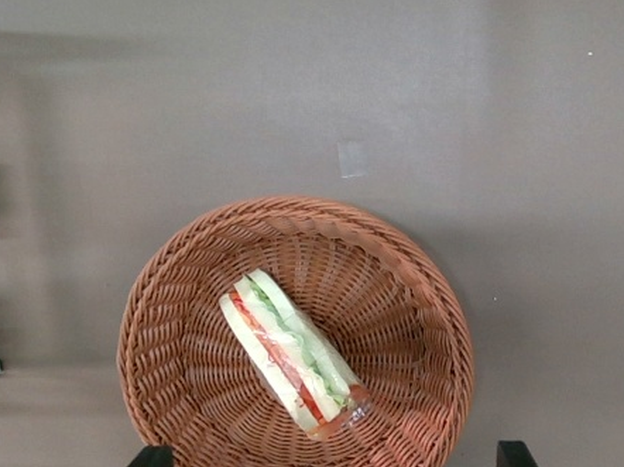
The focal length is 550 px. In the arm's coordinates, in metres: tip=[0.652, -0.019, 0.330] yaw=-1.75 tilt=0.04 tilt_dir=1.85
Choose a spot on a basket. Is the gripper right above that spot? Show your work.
Basket: pixel (363, 281)
Spot straight below the gripper: (369, 248)
Error right in the image ≈ -0.006 m
Error up in the image ≈ -0.033 m
Image right, in the arm's axes = (cos(yaw), sin(yaw)) = (cos(-1.75), sin(-1.75)) = (-0.178, -0.984)
Image up, in the arm's axes = (-sin(yaw), cos(yaw)) = (0.984, -0.178)
Move = error right × image right + error up × image up = -0.006 × (-0.178, -0.984) + (-0.033) × (0.984, -0.178) = (-0.031, 0.012) m
New position = tip + move = (0.652, -0.019) + (-0.031, 0.012) = (0.621, -0.007) m
Length of the move = √((-0.031)² + 0.012²) = 0.033 m
Lined up (within 0.02 m)? 0.033 ≥ 0.02, so no
